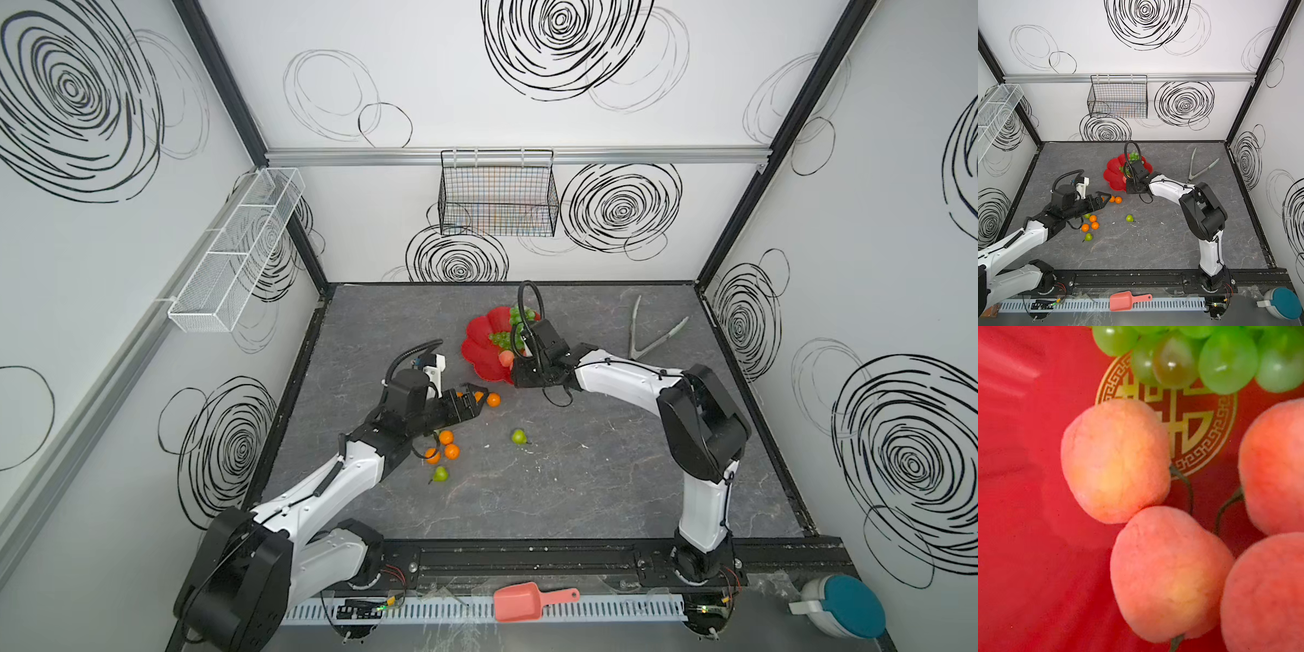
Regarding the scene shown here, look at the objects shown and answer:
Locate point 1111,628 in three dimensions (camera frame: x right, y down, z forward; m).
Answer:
(-0.011, 0.049, 0.134)

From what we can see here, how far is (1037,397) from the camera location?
0.175m

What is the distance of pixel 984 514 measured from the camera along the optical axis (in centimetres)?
15.3

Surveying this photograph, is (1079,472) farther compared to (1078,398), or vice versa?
(1078,398)

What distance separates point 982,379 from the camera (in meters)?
0.170

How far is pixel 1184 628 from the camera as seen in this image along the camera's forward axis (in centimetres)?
10.7

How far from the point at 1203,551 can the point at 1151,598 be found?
0.020 metres

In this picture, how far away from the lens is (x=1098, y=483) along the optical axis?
123 millimetres

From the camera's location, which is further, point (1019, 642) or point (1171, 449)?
point (1171, 449)

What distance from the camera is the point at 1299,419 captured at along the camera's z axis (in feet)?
0.358

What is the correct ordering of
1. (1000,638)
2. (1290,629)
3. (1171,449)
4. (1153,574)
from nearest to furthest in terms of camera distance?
1. (1290,629)
2. (1153,574)
3. (1000,638)
4. (1171,449)

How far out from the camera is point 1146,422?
0.123m

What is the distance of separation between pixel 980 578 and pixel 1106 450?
0.071 meters

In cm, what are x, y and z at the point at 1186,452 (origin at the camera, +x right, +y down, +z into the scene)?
(1.8, -1.3, 15.4)

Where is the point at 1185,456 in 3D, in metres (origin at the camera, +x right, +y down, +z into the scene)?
(0.017, -0.011, 0.154)

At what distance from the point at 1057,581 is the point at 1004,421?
7.5cm

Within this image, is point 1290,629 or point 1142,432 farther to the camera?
point 1142,432

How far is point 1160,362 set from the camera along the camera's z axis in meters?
0.134

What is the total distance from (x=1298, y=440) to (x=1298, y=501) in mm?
16

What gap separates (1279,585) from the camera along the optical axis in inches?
3.50

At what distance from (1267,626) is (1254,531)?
2.19 inches

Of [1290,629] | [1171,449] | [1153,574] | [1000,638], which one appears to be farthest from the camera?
[1171,449]
